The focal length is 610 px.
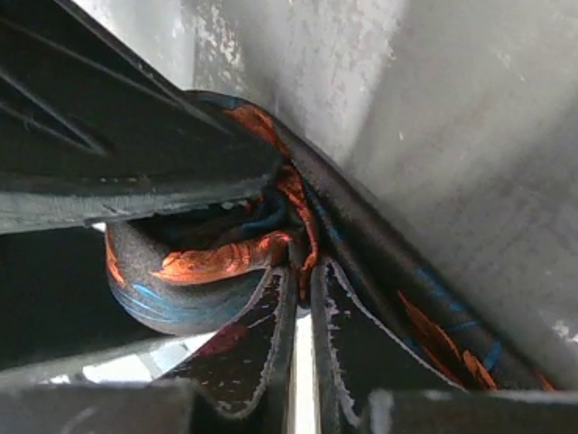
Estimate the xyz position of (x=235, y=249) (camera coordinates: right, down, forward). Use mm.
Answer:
(-11, 7, 134)

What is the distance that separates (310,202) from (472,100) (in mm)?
54

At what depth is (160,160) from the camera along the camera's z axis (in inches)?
4.67

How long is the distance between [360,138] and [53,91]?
0.061 m

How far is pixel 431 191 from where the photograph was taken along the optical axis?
11.1cm

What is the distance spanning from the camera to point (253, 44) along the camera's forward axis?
131 mm

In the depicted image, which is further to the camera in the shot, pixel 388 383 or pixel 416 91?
pixel 416 91

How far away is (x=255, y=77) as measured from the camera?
0.138 m

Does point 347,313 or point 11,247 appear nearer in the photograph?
point 347,313

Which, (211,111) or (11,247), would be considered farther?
(11,247)

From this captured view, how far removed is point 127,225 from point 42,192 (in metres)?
0.029

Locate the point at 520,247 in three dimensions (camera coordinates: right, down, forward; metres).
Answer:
(0.039, 0.005, 0.101)

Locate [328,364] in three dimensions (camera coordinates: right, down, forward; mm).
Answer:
(6, 20, 85)

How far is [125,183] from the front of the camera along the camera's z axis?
113 mm

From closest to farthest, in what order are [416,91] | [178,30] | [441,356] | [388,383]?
1. [388,383]
2. [416,91]
3. [441,356]
4. [178,30]

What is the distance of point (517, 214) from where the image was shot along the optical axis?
0.319 ft

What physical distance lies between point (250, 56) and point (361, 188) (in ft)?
0.126

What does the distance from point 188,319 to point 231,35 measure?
65 millimetres

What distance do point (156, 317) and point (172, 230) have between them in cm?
2.1

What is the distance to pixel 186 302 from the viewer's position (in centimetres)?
13.8

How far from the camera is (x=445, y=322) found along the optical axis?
0.121 m

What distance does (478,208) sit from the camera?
0.340 ft

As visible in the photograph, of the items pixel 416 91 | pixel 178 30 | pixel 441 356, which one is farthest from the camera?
pixel 178 30
